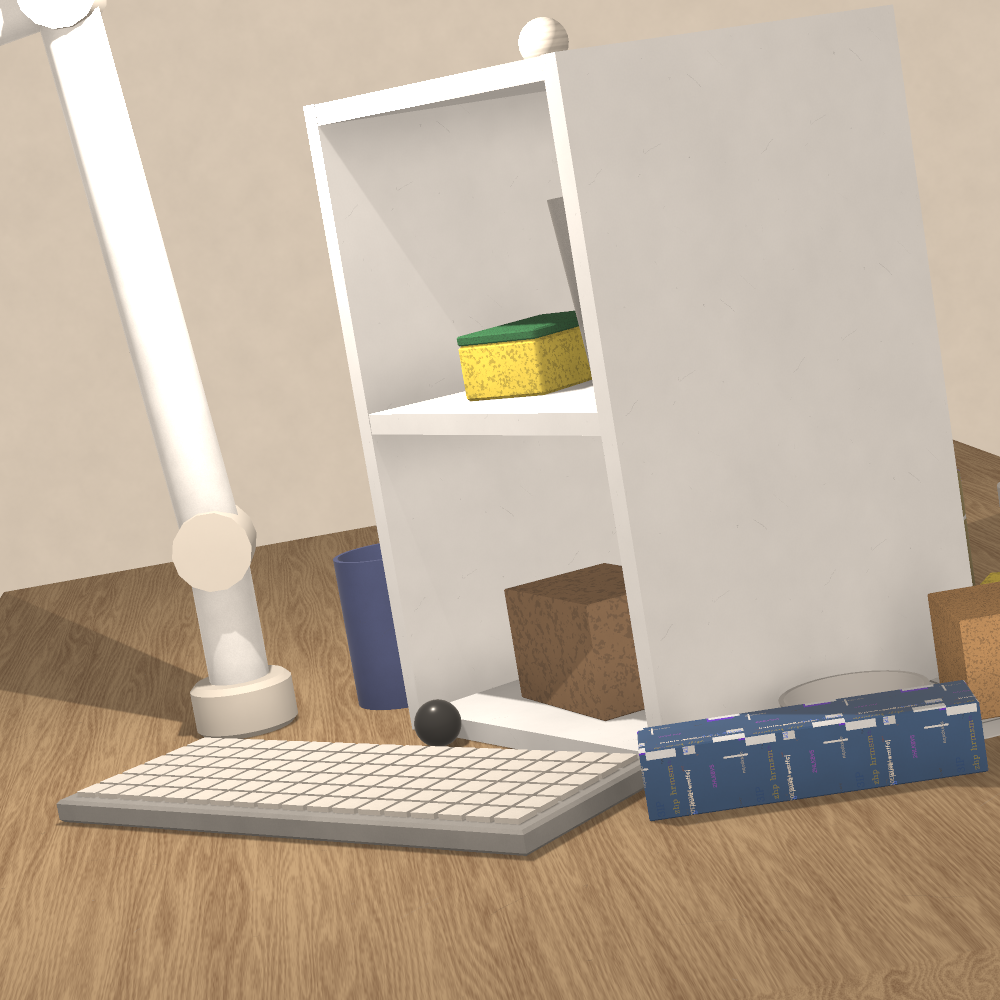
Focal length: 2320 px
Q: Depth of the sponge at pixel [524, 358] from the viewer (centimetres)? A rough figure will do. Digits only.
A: 140
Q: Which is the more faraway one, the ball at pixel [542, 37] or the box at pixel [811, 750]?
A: ball
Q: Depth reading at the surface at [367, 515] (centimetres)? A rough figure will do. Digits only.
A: 394
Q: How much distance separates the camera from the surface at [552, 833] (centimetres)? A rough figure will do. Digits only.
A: 120
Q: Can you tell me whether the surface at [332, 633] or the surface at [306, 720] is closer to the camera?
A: surface at [306, 720]
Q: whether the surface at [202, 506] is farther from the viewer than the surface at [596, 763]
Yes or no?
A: yes
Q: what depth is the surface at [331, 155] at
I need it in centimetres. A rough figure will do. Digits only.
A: 143
